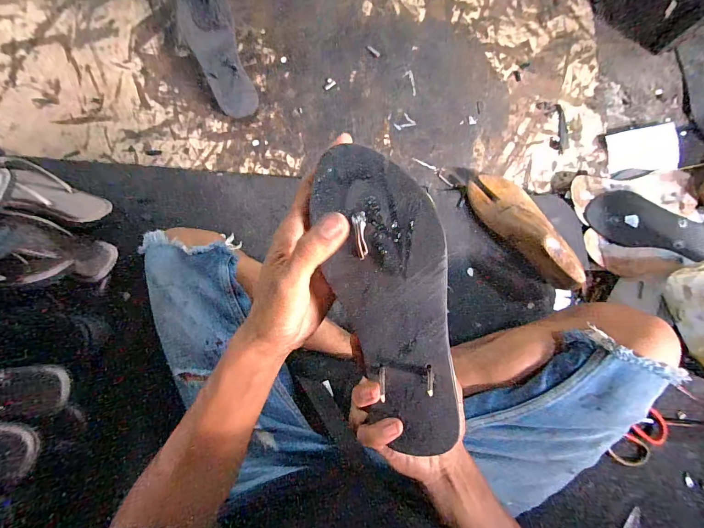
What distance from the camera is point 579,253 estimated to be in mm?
555

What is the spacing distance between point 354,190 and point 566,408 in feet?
1.187

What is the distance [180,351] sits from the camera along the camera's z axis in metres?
0.440

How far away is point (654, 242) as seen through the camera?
571mm

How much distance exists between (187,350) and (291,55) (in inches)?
21.45

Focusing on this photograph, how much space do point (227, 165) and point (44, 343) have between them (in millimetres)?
378

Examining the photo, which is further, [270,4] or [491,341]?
[270,4]

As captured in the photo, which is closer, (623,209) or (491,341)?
(491,341)

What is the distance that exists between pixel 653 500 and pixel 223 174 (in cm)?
86.9

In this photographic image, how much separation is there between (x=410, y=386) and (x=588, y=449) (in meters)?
0.286

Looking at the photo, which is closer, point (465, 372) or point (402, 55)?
point (465, 372)

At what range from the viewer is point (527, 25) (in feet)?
2.130

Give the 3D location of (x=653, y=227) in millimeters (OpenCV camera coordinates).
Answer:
(501, -61, 574)

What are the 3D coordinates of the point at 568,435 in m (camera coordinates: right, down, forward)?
(0.248, 0.196, 0.396)

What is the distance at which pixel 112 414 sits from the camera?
519 millimetres

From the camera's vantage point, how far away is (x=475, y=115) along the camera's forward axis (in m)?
0.614

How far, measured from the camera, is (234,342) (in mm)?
275

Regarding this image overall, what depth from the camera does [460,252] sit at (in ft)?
1.888

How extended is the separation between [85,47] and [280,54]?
1.181ft

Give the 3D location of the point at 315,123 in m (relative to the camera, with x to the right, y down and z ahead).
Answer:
(-0.066, -0.253, 0.622)

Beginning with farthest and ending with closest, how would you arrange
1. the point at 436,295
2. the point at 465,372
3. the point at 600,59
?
1. the point at 600,59
2. the point at 465,372
3. the point at 436,295

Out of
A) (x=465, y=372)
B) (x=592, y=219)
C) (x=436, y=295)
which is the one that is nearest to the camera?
(x=436, y=295)

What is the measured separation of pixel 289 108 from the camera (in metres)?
0.629
